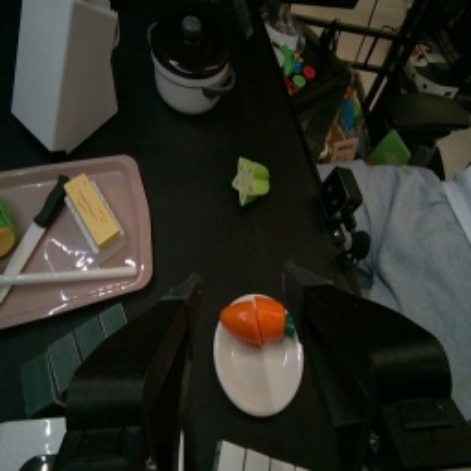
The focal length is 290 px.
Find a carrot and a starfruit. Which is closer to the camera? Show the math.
Carrot: pixel (256, 321), depth ≈ 24.6 cm
Starfruit: pixel (252, 179), depth ≈ 31.4 cm
Comparison: 24.6 < 31.4
Answer: carrot
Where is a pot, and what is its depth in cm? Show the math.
Pixel: (192, 78)
Edge pixels: (155, 69), (229, 57)
Span in pixels = √((229 - 155)² + (69 - 57)²) = 75 px
True span ≈ 8.7 cm
Depth = focal length × true span / span in pixels = 290 × 8.7 / 75 = 33.6 cm
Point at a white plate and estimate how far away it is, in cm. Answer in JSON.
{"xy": [256, 378], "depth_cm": 25.1}
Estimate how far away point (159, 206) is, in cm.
30.6
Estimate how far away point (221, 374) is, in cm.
24.3
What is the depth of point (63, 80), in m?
0.270
